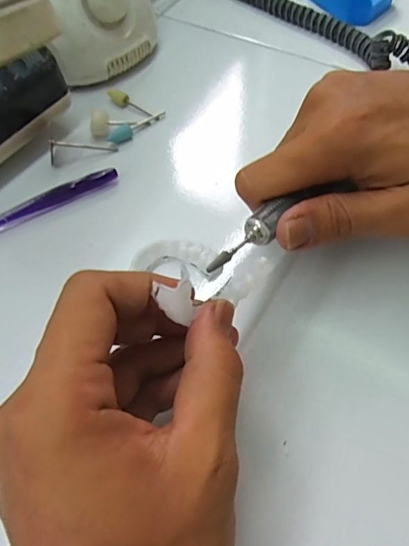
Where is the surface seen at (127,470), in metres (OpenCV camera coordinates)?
(-0.023, 0.059, 0.124)

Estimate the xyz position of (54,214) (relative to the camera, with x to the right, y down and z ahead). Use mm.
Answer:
(-101, -39, 282)

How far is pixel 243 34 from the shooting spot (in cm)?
38.0

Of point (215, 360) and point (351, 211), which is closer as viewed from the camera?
point (215, 360)

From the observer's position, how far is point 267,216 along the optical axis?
0.203m

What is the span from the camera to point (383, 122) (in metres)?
0.192

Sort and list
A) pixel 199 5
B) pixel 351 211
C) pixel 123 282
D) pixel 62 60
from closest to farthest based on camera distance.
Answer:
pixel 123 282 → pixel 351 211 → pixel 62 60 → pixel 199 5

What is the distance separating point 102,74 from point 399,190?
253 millimetres

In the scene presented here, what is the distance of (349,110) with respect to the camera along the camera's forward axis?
19.5cm

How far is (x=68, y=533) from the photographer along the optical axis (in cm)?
11.8

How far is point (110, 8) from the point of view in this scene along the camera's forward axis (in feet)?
1.010

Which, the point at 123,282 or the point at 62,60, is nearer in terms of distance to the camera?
the point at 123,282

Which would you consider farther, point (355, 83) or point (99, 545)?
point (355, 83)

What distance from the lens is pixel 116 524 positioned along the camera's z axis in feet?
0.387

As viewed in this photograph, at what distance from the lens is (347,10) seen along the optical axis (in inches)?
14.85

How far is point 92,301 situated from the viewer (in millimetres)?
146

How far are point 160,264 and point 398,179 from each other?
5.30 inches

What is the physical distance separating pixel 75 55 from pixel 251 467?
0.311 metres

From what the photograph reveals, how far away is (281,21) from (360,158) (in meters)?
0.255

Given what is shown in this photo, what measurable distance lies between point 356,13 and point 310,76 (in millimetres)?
79

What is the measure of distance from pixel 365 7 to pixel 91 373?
1.289 ft

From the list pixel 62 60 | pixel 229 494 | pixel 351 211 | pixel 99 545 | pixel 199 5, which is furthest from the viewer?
pixel 199 5

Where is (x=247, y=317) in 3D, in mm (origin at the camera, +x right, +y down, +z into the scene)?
(23, 24, 227)
